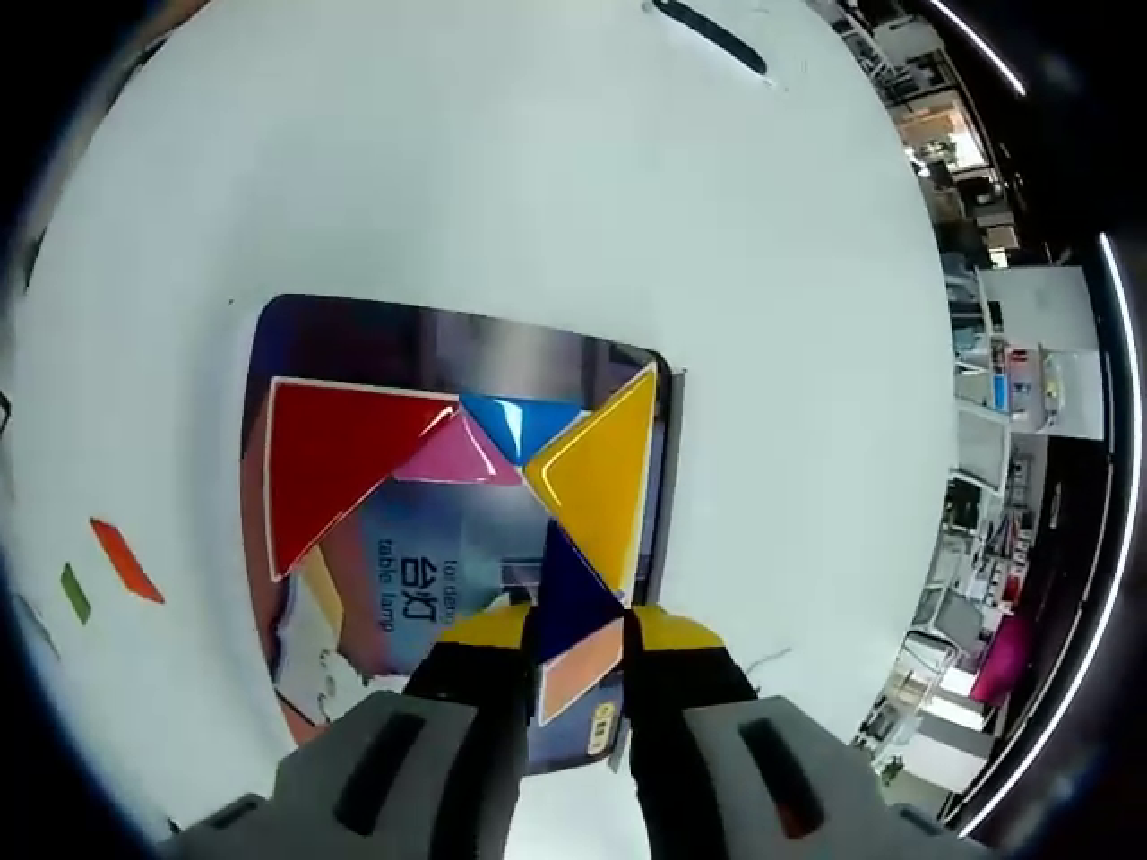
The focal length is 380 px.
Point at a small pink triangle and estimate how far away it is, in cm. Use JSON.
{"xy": [459, 455], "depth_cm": 11.2}
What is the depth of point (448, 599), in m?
0.11
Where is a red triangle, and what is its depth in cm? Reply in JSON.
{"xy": [336, 438], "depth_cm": 9.6}
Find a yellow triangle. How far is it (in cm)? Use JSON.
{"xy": [586, 475], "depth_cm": 12.9}
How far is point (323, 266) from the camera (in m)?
0.10
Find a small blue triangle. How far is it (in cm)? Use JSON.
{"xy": [520, 425], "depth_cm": 12.0}
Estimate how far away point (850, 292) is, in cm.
23.1
